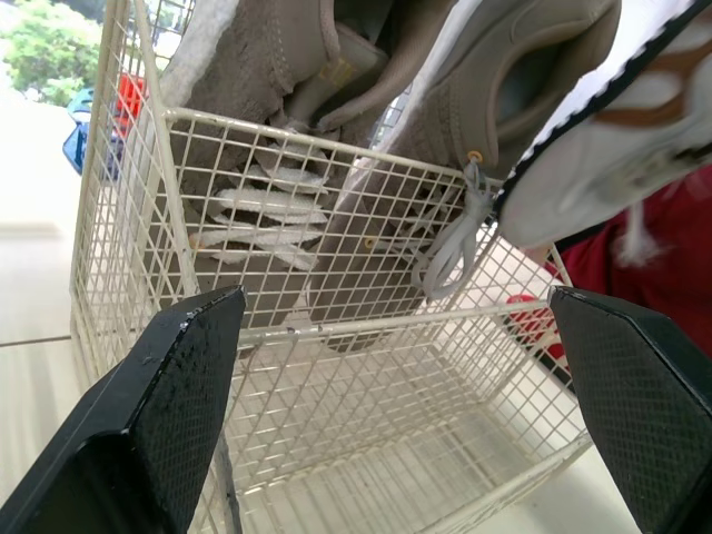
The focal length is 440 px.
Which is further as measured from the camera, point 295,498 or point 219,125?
point 295,498

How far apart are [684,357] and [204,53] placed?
167mm

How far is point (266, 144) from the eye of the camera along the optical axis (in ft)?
0.560

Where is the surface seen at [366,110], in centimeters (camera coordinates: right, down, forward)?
(0.2, -6.6, 18.3)

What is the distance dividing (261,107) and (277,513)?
0.202 meters

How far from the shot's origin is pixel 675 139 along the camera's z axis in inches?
7.35

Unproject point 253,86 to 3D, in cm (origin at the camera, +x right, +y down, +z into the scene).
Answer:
(-3.9, -6.6, 15.8)

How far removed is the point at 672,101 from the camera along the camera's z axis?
17.7cm

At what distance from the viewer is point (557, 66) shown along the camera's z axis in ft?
0.701

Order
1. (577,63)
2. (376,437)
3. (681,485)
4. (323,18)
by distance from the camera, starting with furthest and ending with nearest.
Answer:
(376,437) > (577,63) > (323,18) > (681,485)

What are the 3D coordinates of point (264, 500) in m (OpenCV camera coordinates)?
(-0.052, 0.125, 0.236)

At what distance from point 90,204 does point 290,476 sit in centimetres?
18.2

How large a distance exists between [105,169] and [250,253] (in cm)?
7.8

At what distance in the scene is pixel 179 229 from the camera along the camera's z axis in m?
0.120

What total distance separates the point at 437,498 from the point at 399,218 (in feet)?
0.595

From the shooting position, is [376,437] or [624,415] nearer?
[624,415]

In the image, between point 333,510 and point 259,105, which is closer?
point 259,105

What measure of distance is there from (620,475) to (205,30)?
0.177m

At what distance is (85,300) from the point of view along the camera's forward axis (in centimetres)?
24.7

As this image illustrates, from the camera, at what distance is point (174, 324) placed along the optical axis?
0.231ft

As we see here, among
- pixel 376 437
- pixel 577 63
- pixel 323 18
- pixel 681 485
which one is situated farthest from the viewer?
pixel 376 437

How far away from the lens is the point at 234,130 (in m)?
0.164

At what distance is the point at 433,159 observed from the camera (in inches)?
9.08
